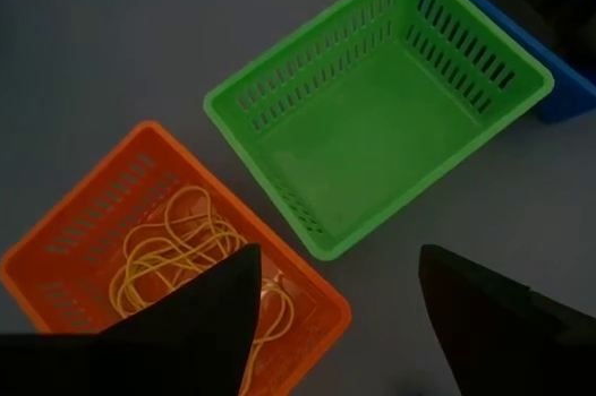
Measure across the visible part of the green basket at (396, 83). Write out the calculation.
True span ≈ 15.1 cm
Opposite edges: (261, 183), (485, 16)
Apparent span = √((485 - 261)² + (183 - 16)²) = 279 px
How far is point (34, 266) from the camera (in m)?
0.201
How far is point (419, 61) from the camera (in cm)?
25.5
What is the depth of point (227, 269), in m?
0.086
